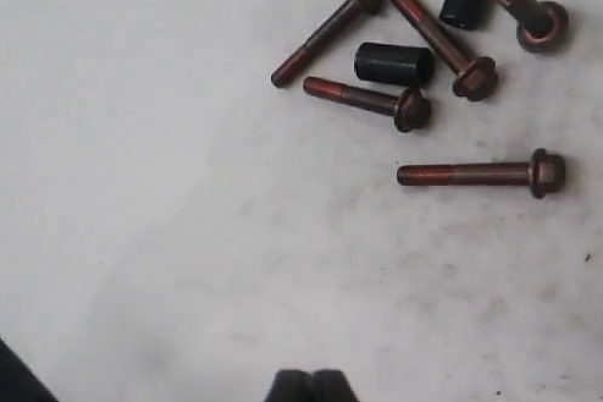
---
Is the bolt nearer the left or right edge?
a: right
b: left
a
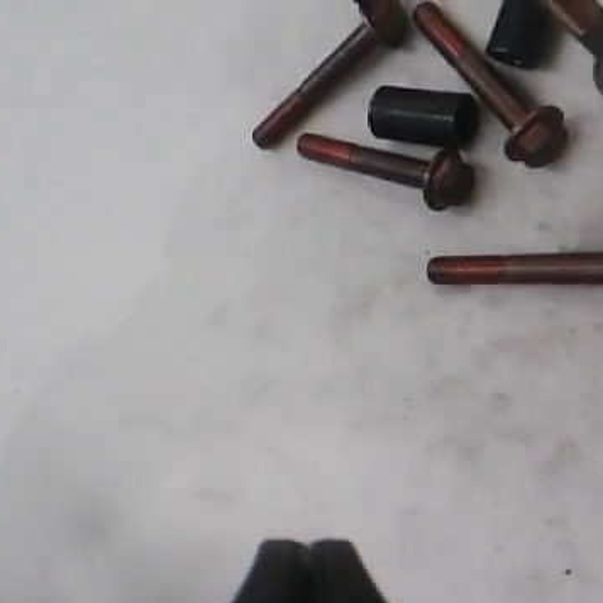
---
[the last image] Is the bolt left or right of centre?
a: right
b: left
a
